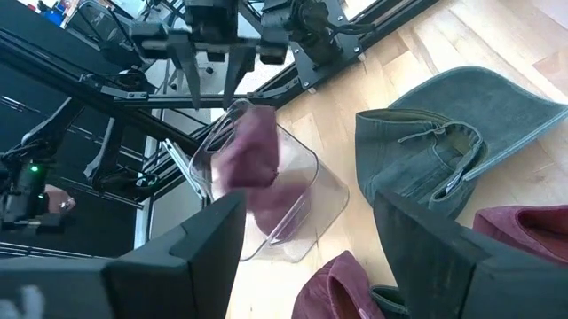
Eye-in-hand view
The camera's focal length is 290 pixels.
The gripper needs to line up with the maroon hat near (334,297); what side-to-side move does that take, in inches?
right by 1.6 in
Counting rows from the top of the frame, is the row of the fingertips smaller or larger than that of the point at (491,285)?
smaller
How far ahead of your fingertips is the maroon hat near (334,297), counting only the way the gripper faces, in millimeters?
128 mm
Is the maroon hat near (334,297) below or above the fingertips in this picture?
below
